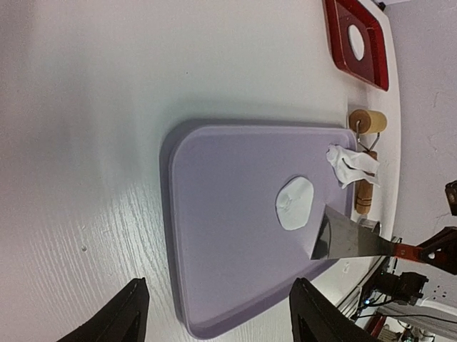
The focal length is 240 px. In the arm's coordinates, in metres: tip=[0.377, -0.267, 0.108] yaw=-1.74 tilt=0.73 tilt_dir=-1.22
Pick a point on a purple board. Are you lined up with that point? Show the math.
Purple board: at (228, 192)
Where the gripper would land if it went straight down: (138, 221)
Gap right in the image ≈ 0.085 m
Gap up in the image ≈ 0.013 m
Image right, in the arm's axes = (cos(yaw), sin(yaw)) = (cos(-1.74), sin(-1.74)) = (-0.168, -0.986)
Image up, in the arm's axes = (-sin(yaw), cos(yaw)) = (0.986, -0.168)
Move = gap right × image right + gap up × image up = 0.085 × (-0.168, -0.986) + 0.013 × (0.986, -0.168) = (-0.001, -0.086) m
Target = tip + move = (0.377, -0.267) + (-0.001, -0.086) = (0.376, -0.353) m
Length of the move = √((-0.001)² + (-0.086)²) = 0.086 m
Lined up (within 0.02 m)? 0.086 ≥ 0.02, so no
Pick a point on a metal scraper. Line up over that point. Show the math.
Metal scraper: at (350, 239)
Where the gripper would land if it went straight down: (138, 221)
Gap right in the image ≈ 0.274 m
Gap up in the image ≈ -0.077 m
Image right, in the arm's axes = (cos(yaw), sin(yaw)) = (cos(-1.74), sin(-1.74)) = (-0.168, -0.986)
Image up, in the arm's axes = (-sin(yaw), cos(yaw)) = (0.986, -0.168)
Move = gap right × image right + gap up × image up = 0.274 × (-0.168, -0.986) + (-0.077) × (0.986, -0.168) = (-0.122, -0.257) m
Target = tip + move = (0.377, -0.267) + (-0.122, -0.257) = (0.255, -0.524) m
Length of the move = √((-0.122)² + (-0.257)²) = 0.284 m
Lined up before moving (within 0.02 m)? 0.284 ≥ 0.02, so no
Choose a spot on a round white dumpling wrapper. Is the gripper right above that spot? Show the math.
Round white dumpling wrapper: at (295, 203)
Where the gripper would land if it went straight down: (138, 221)
Gap right in the image ≈ 0.183 m
Gap up in the image ≈ -0.012 m (as if seen from straight overhead; perspective puts the point's pixel above the landing spot)
Image right, in the arm's axes = (cos(yaw), sin(yaw)) = (cos(-1.74), sin(-1.74)) = (-0.168, -0.986)
Image up, in the arm's axes = (-sin(yaw), cos(yaw)) = (0.986, -0.168)
Move = gap right × image right + gap up × image up = 0.183 × (-0.168, -0.986) + (-0.012) × (0.986, -0.168) = (-0.043, -0.178) m
Target = tip + move = (0.377, -0.267) + (-0.043, -0.178) = (0.334, -0.445) m
Length of the move = √((-0.043)² + (-0.178)²) = 0.183 m
Lined up (within 0.02 m)? 0.183 ≥ 0.02, so no
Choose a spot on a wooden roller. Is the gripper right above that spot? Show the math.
Wooden roller: at (368, 121)
Where the gripper would land if it went straight down: (138, 221)
Gap right in the image ≈ 0.328 m
Gap up in the image ≈ 0.096 m
Image right, in the arm's axes = (cos(yaw), sin(yaw)) = (cos(-1.74), sin(-1.74)) = (-0.168, -0.986)
Image up, in the arm's axes = (-sin(yaw), cos(yaw)) = (0.986, -0.168)
Move = gap right × image right + gap up × image up = 0.328 × (-0.168, -0.986) + 0.096 × (0.986, -0.168) = (0.040, -0.340) m
Target = tip + move = (0.377, -0.267) + (0.040, -0.340) = (0.417, -0.607) m
Length of the move = √(0.040² + (-0.340)²) = 0.342 m
Lined up (within 0.02 m)? 0.342 ≥ 0.02, so no
